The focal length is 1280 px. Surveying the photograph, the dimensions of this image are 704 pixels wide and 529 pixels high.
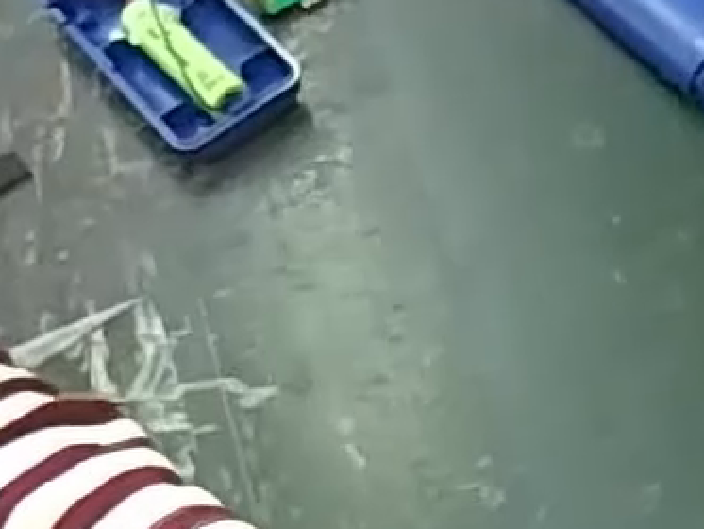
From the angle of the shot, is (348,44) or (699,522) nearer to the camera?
(699,522)

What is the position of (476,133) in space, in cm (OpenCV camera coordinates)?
(3.9, -4.1, 39.9)

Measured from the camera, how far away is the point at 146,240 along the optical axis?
1.279 ft

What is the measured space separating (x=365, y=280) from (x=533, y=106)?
0.262 feet

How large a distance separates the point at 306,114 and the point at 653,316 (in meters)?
0.128

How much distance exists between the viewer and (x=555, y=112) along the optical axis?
0.399 m

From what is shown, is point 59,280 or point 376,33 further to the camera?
point 376,33

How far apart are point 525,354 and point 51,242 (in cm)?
14.4

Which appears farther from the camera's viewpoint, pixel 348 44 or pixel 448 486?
pixel 348 44

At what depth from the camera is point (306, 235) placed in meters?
0.387

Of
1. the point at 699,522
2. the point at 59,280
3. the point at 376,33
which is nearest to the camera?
the point at 699,522

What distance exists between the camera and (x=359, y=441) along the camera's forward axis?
35.1cm

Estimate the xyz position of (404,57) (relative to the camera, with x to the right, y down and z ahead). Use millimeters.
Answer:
(17, -67, 418)

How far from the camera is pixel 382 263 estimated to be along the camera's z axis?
0.381m

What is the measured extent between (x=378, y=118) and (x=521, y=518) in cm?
13.9

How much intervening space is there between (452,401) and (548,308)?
1.55 inches

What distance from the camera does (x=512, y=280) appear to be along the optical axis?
0.372 meters

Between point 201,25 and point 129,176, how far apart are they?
5.6cm

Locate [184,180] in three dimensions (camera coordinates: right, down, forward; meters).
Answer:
(-0.050, -0.026, 0.402)

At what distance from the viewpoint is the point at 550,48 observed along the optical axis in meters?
0.411

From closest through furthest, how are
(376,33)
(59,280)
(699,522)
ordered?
(699,522)
(59,280)
(376,33)

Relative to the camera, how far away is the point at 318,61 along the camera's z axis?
420 millimetres

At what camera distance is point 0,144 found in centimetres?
41.8
